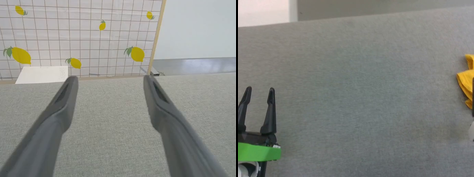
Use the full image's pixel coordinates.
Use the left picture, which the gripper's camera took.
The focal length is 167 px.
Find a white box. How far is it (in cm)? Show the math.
Location: (41, 75)
Endpoints: (19, 75), (68, 73)
Apparent size = √((68 − 19)² + (75 − 73)²) = 49 px
Physical size ≈ 22.2 cm
Distance from the camera = focal length × physical size ÷ apparent size = 167 × 22.2 ÷ 49 = 75.7 cm
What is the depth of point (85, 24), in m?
0.775
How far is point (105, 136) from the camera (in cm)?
23.2
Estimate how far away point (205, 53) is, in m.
1.218
